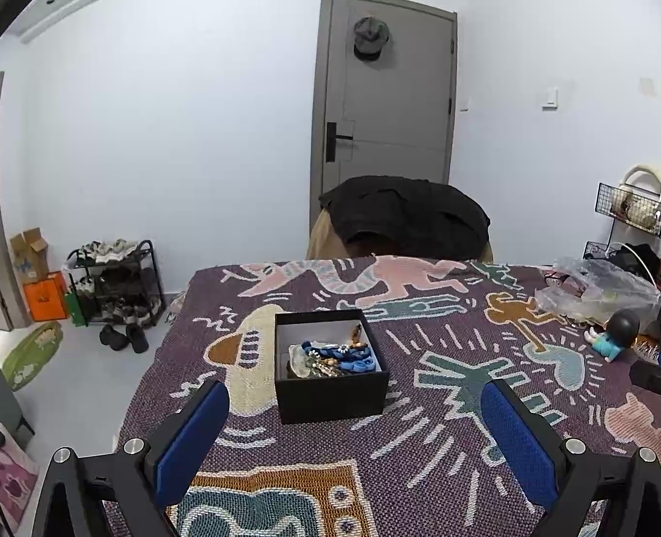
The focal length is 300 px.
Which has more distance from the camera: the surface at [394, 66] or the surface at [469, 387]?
the surface at [394, 66]
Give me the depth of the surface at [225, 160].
1.60 metres
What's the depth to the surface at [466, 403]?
0.28 metres
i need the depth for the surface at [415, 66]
1.51 metres
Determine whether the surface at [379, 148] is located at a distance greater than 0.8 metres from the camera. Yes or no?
yes
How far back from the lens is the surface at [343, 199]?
0.79 metres
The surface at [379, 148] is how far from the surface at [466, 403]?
1.67 metres
